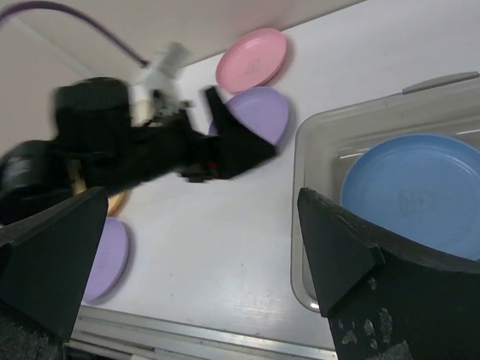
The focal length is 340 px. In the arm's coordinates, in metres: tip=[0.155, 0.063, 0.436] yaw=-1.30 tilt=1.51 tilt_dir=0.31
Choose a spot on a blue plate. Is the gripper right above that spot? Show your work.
Blue plate: at (414, 185)
Where the gripper would land: (394, 325)
Error right in the image ≈ 0.082 m
Error up in the image ≈ 0.172 m
Image right, in the arm's axes = (cos(yaw), sin(yaw)) = (cos(-1.30), sin(-1.30)) = (0.267, -0.964)
Image up, in the arm's axes = (-sin(yaw), cos(yaw)) = (0.964, 0.267)
Move = error right · image right + error up · image up = 0.082 · (0.267, -0.964) + 0.172 · (0.964, 0.267) = (0.188, -0.033) m
New position = tip + move = (0.155, 0.063) + (0.188, -0.033) = (0.343, 0.030) m
Length of the move = √(0.188² + (-0.033)²) = 0.191 m
Lined up (within 0.02 m)? 0.191 ≥ 0.02, so no
